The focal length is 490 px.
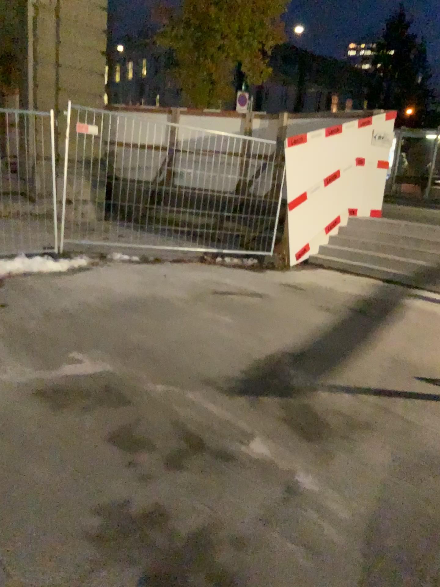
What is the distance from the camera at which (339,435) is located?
2807 millimetres

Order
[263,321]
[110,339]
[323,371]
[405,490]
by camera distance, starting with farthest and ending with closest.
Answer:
[263,321] > [110,339] > [323,371] > [405,490]

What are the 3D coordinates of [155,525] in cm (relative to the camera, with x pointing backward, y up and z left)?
(-204, -99, 26)

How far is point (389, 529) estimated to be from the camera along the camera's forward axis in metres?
2.09

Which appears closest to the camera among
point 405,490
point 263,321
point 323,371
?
point 405,490

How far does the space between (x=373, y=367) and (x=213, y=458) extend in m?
1.83

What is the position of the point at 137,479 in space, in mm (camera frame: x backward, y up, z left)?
(-2318, -907, 386)

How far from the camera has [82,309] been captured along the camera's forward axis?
459 cm

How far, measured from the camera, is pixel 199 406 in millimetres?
3066

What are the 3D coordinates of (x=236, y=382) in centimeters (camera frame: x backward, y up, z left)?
(-342, -67, -12)

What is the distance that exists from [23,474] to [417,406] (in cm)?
240

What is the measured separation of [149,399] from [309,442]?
104 centimetres

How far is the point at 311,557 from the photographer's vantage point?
6.25 ft

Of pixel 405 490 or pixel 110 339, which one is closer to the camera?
pixel 405 490

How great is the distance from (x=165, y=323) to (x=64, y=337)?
89 centimetres

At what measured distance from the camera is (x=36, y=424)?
9.01 feet

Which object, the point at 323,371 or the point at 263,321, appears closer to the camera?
the point at 323,371

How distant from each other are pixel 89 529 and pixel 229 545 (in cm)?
57

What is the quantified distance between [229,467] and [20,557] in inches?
39.8

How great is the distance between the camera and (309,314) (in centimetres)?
496

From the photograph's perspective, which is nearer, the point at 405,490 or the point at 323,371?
the point at 405,490

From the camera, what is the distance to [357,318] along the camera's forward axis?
4.99 m

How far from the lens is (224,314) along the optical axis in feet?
15.6
